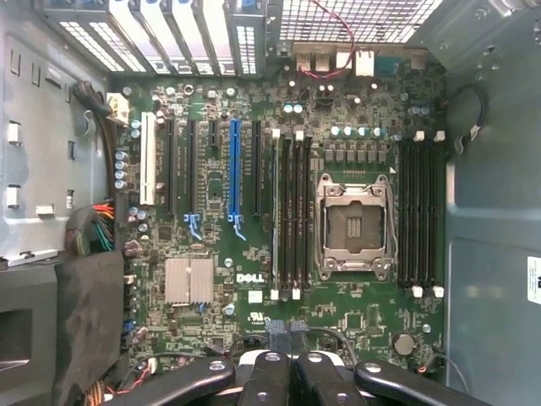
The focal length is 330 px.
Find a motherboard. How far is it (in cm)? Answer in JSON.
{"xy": [262, 186], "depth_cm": 32.8}
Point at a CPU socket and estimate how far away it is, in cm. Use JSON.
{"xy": [352, 211], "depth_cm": 32.7}
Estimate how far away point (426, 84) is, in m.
0.334
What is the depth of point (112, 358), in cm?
28.2
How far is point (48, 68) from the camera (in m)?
0.234
